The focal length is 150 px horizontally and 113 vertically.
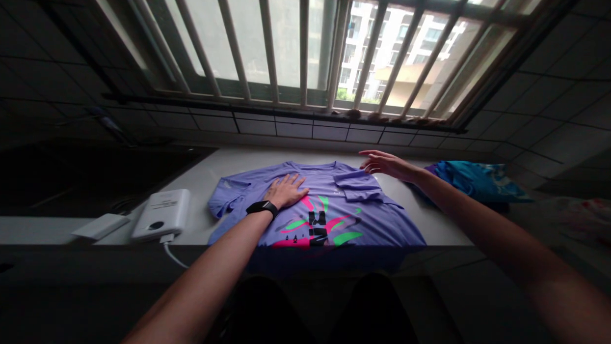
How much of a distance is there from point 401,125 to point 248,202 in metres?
0.668

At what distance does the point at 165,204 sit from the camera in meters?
0.382

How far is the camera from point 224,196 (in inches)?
16.40

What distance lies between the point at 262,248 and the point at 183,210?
212mm

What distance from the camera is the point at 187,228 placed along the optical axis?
0.364m

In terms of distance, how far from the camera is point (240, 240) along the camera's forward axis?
0.242 metres

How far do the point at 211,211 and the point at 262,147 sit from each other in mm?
418

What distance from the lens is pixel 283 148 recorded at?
71.9 cm

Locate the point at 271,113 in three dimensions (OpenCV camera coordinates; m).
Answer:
(-0.123, -0.290, 0.617)

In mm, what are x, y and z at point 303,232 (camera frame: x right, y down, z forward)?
(-3, 174, 339)

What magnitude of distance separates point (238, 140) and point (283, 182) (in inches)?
14.90

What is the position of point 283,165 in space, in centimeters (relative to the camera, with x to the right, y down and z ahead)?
(-7.3, -2.8, 56.4)

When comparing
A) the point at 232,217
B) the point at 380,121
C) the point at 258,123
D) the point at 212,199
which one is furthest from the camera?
the point at 258,123

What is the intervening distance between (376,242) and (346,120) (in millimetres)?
556

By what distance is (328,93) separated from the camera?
21.88 inches

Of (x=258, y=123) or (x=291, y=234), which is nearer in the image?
(x=291, y=234)

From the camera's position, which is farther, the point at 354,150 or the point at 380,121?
the point at 354,150

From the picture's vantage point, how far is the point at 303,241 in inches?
12.58

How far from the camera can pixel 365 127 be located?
0.620 metres

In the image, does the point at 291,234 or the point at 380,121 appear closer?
the point at 291,234

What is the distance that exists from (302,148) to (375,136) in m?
0.331

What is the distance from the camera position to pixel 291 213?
15.21 inches

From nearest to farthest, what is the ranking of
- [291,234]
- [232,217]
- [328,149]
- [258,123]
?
[291,234], [232,217], [258,123], [328,149]
